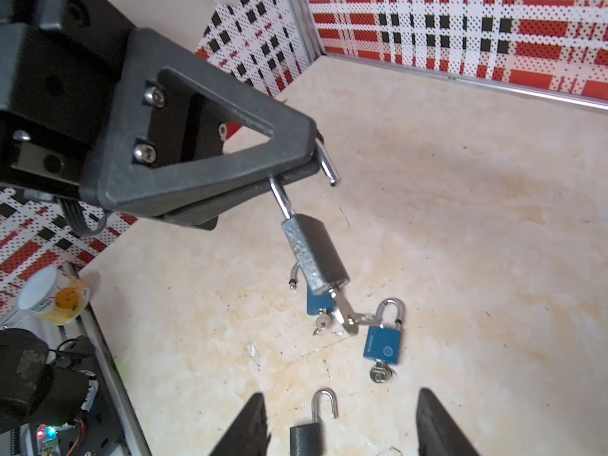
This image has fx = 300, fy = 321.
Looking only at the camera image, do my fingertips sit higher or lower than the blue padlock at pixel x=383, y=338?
Lower

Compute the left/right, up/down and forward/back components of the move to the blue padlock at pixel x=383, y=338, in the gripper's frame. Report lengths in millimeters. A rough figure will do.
55 millimetres to the right, 156 millimetres down, 192 millimetres forward

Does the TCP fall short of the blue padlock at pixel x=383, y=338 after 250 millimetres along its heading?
No

